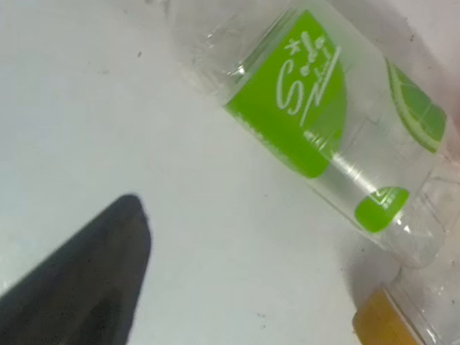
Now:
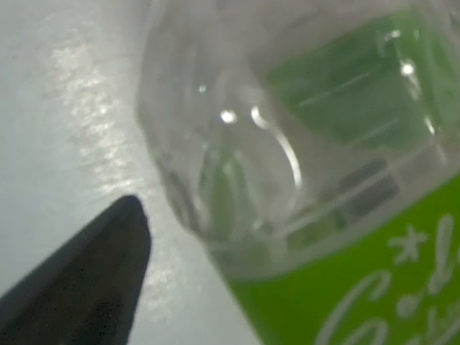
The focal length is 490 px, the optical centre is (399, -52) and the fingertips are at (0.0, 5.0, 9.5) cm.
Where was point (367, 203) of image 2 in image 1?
[271, 38]
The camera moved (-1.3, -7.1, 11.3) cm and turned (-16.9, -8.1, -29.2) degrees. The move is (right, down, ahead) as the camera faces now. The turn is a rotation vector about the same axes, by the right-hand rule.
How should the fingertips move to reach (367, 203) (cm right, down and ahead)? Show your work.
Match in image 1: (271, 38)
Lens distortion: small
Corrected for the turn = (271, 38) rotated by (16.9, 8.1, 29.2) degrees = (349, -158)
Parallax in y = -158 − 203 = -361 px
Pixels from centre = -158 − (-52) = -106 px
Depth = (focal length × move down − pixels from centre × move ahead) ÷ parallax = (490 × (-7.1) − (-106) × 11.3) ÷ (-361) = (-3479 − (-1197.8)) ÷ (-361) = -2281.2 ÷ (-361) = 6.3 cm
Right of the camera ≈ -0.4 cm
Down from the camera ≈ 3.1 cm
Offset = (right, down, depth) − fingertips = (-0.4, 3.1, 6.3) − (0.0, 5.0, 9.5) = (-0.4, -1.9, -3.2) cm
Would closing now pinch that exact spot? no
